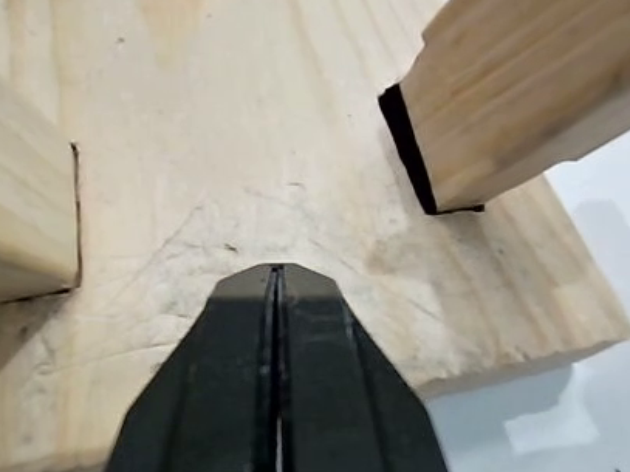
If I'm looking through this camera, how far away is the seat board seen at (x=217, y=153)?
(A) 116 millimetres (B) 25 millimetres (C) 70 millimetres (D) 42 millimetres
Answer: (A)
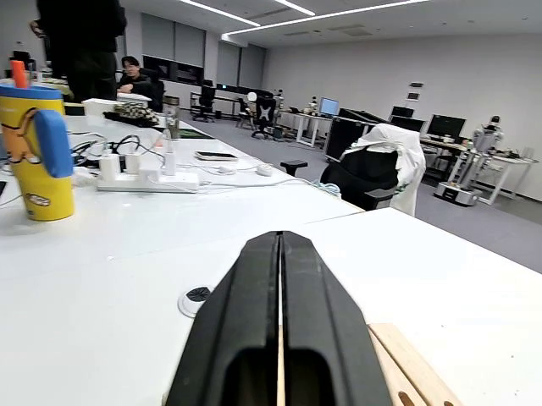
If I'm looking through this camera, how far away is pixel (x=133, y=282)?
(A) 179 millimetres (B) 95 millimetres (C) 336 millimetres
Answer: (C)
